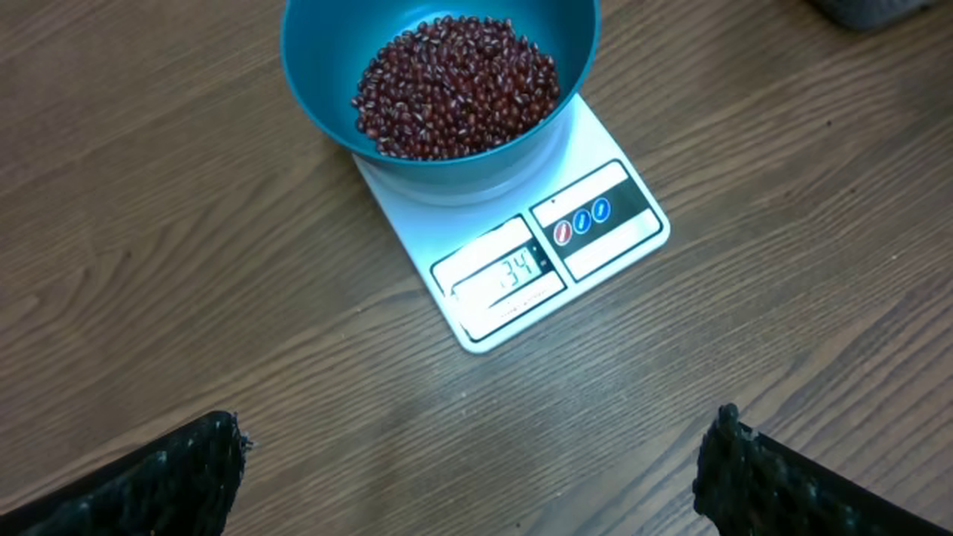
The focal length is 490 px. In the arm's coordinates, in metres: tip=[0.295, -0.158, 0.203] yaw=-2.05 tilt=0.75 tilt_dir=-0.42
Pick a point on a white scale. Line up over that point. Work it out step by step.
White scale: at (514, 244)
Spot straight below the gripper: (496, 423)
Error right in the image ≈ 0.013 m
Error up in the image ≈ 0.108 m
Image right, in the arm's axes = (cos(yaw), sin(yaw)) = (cos(-2.05), sin(-2.05)) = (-0.461, -0.887)
Image up, in the arm's axes = (-sin(yaw), cos(yaw)) = (0.887, -0.461)
Move = error right * image right + error up * image up = 0.013 * (-0.461, -0.887) + 0.108 * (0.887, -0.461) = (0.090, -0.061) m
Goal = tip + move = (0.295, -0.158) + (0.090, -0.061) = (0.385, -0.219) m
Distance to move = sqrt(0.090^2 + (-0.061)^2) = 0.109 m
Already lined up (within 0.02 m)? 0.109 >= 0.02, so no
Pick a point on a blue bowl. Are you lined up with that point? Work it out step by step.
Blue bowl: at (335, 32)
Spot straight below the gripper: (496, 423)
Error right in the image ≈ -0.094 m
Error up in the image ≈ 0.227 m
Image right, in the arm's axes = (cos(yaw), sin(yaw)) = (cos(-2.05), sin(-2.05)) = (-0.461, -0.887)
Image up, in the arm's axes = (-sin(yaw), cos(yaw)) = (0.887, -0.461)
Move = error right * image right + error up * image up = -0.094 * (-0.461, -0.887) + 0.227 * (0.887, -0.461) = (0.245, -0.021) m
Goal = tip + move = (0.295, -0.158) + (0.245, -0.021) = (0.540, -0.179) m
Distance to move = sqrt(0.245^2 + (-0.021)^2) = 0.246 m
Lined up (within 0.02 m)? 0.246 >= 0.02, so no
